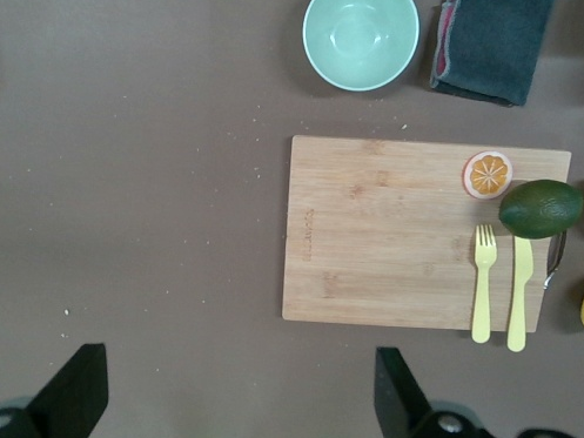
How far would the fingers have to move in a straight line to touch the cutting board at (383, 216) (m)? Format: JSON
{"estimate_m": 0.414}
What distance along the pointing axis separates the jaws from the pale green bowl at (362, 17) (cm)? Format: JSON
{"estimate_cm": 36.1}
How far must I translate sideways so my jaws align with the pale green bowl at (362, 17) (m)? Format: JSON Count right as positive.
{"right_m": 0.110}
